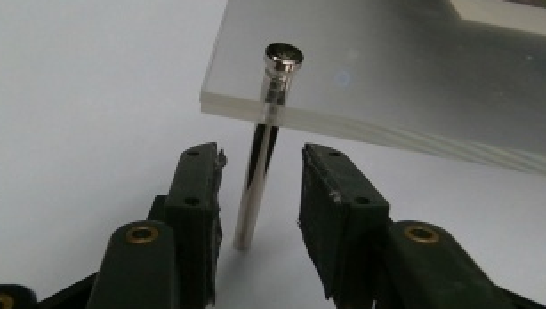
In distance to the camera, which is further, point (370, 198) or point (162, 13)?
point (162, 13)

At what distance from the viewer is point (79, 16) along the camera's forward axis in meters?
0.178

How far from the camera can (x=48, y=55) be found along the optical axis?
0.160 meters

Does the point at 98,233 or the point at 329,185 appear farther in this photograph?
the point at 98,233

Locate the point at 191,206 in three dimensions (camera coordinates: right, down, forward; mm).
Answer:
(-16, 10, 72)

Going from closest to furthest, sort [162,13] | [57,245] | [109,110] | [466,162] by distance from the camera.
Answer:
[57,245] → [109,110] → [466,162] → [162,13]

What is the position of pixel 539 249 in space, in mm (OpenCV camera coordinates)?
(99, 36, 151)

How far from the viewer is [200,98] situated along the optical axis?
15.8 centimetres

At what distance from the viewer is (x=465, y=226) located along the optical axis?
0.492 feet

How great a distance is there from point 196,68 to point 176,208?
4.47 inches

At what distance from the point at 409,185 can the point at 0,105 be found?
162 millimetres

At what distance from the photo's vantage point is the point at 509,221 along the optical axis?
6.14 inches

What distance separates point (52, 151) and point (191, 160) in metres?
0.074

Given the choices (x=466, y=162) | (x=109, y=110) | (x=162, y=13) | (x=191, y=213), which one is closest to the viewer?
(x=191, y=213)

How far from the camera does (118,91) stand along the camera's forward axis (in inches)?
6.14

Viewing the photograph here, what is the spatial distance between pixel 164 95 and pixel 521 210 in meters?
0.151

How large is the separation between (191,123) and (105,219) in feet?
0.168

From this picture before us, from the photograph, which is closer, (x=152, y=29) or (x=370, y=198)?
(x=370, y=198)

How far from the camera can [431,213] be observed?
150 mm

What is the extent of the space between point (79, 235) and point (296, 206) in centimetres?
7.4

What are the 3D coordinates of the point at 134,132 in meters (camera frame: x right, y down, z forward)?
(-0.054, -0.009, 0.146)

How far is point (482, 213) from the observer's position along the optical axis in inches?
6.11

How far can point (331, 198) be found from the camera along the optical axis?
8.1 centimetres
